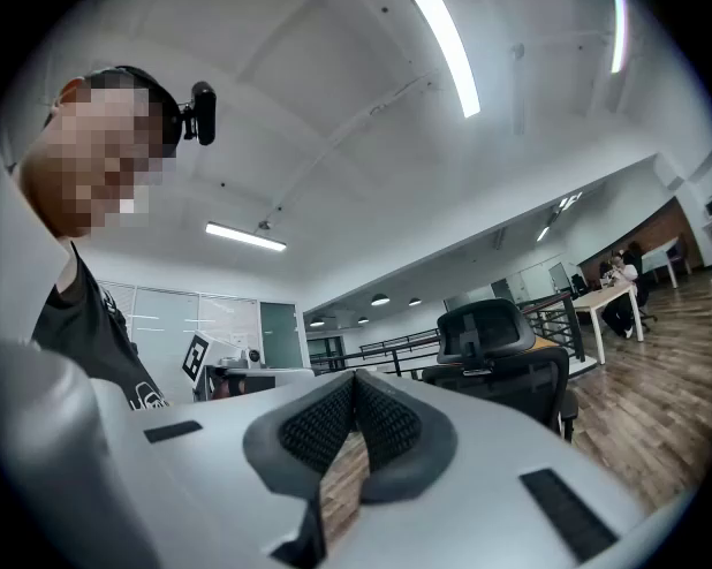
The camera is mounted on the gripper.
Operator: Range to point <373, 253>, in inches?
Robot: ~128.6 inches
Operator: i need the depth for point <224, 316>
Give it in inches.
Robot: ~111.5 inches
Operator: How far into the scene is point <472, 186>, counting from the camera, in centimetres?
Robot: ~228.5 centimetres
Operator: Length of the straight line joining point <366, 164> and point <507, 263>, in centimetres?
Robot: ~699.3 centimetres
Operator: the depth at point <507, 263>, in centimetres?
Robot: ~583.0 centimetres
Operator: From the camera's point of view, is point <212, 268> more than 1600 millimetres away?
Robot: yes
